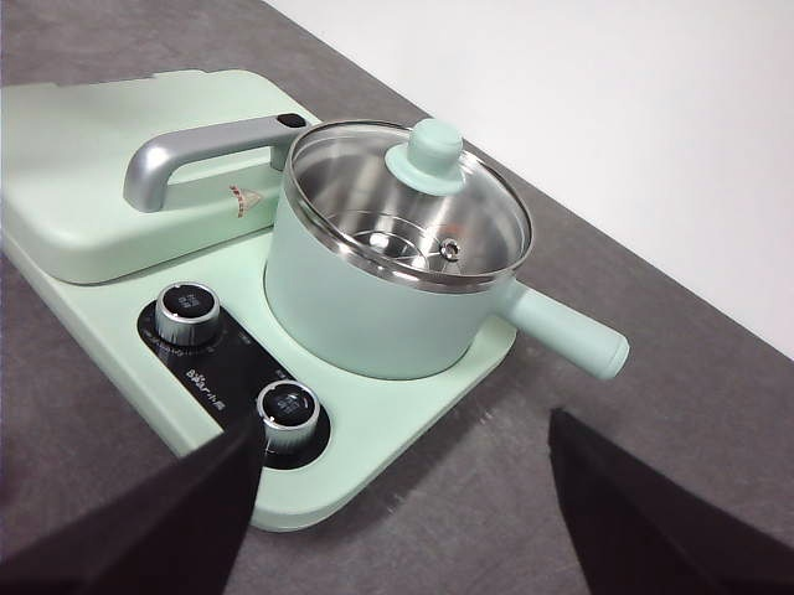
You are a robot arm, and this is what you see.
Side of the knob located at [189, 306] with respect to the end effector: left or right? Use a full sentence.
From the hand's current position, the knob located at [189, 306] is to the left.
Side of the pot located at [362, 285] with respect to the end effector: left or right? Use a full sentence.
From the hand's current position, the pot located at [362, 285] is to the left.
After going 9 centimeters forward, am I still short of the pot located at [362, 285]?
Yep.
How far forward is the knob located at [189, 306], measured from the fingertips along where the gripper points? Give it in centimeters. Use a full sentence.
The fingertips would draw even with the knob located at [189, 306] after a forward move of 18.6 centimeters.
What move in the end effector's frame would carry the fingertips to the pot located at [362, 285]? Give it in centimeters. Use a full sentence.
In the tool frame, the offset from the fingertips to the pot located at [362, 285] is 2.4 centimeters to the left, 3.1 centimeters down and 17.7 centimeters forward.
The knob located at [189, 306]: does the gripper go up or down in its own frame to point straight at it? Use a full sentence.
For pointing at the knob located at [189, 306], the required vertical shift in the tool frame is down.
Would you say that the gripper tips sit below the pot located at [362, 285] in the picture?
Yep.
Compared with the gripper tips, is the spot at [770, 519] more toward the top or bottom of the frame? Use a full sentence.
The spot at [770, 519] is nearer the bottom of the frame than the gripper tips.
